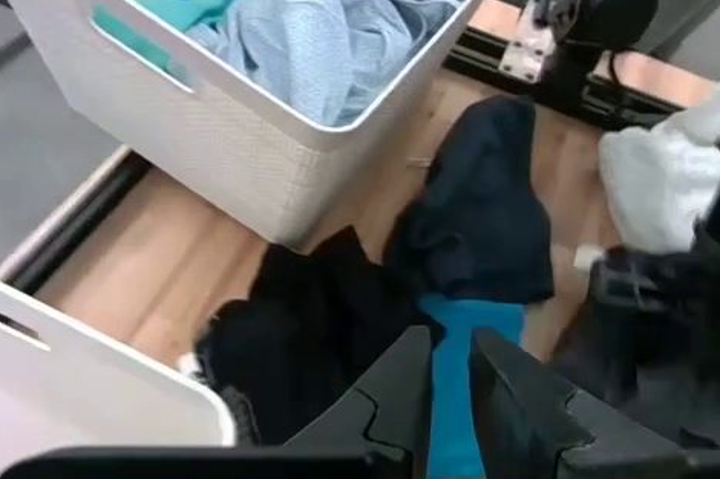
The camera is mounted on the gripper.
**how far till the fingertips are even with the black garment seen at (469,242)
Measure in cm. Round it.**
35

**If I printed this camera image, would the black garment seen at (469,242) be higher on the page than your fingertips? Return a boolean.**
true

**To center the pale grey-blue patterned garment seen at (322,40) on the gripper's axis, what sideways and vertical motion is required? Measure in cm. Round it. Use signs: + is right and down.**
-9, -9

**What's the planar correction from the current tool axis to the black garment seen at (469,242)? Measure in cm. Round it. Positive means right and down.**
+4, +9

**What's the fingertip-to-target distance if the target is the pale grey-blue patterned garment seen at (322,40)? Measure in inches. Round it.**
15

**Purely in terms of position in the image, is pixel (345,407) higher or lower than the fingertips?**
lower

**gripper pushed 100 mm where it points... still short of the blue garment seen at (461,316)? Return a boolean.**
true

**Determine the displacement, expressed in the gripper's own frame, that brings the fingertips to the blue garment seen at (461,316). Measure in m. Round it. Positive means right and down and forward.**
+0.04, +0.14, +0.31

